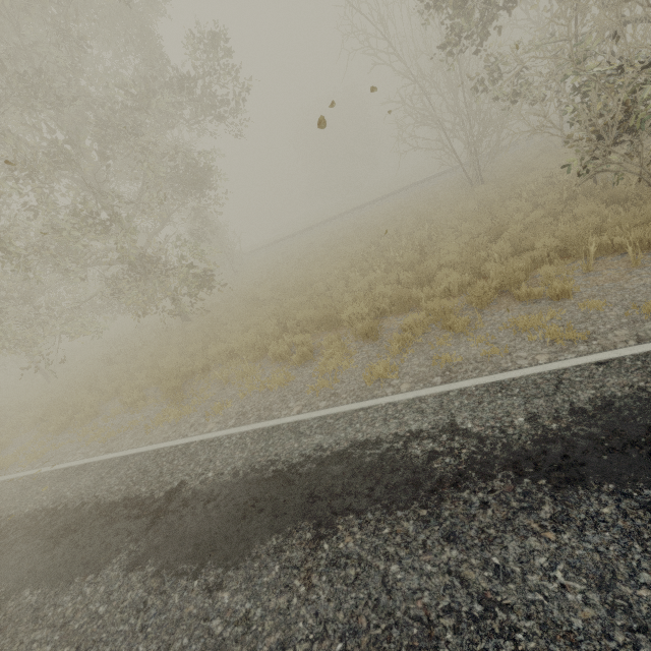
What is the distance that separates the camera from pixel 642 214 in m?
7.30

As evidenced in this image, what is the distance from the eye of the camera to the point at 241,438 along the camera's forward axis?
555 cm

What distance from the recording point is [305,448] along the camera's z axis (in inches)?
184

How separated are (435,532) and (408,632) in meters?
0.77

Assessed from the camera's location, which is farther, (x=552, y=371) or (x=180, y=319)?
(x=180, y=319)

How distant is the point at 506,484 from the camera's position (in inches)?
121

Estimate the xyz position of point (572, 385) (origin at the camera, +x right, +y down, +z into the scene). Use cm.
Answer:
(292, 70, 386)

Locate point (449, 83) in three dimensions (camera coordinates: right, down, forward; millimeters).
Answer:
(6395, -12501, 16844)

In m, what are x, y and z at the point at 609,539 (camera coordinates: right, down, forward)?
(2.10, 1.58, 2.40)

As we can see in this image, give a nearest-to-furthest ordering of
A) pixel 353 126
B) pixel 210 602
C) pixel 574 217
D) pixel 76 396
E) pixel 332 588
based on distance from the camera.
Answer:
pixel 332 588
pixel 210 602
pixel 574 217
pixel 76 396
pixel 353 126

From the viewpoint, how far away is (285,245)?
91.6 feet

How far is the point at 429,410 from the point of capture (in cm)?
440

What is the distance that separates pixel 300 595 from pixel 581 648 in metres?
2.04

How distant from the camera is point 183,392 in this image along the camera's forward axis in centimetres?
890

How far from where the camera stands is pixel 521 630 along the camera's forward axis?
216 centimetres

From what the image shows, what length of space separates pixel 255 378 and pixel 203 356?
12.1ft

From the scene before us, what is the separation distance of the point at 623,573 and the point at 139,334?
736 inches

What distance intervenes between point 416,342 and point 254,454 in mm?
3631

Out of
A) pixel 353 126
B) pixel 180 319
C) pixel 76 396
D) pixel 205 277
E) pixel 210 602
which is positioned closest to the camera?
pixel 210 602

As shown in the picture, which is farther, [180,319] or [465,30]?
[180,319]

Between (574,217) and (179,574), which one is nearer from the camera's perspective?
(179,574)

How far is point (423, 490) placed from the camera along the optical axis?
131 inches

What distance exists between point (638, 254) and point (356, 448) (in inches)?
256
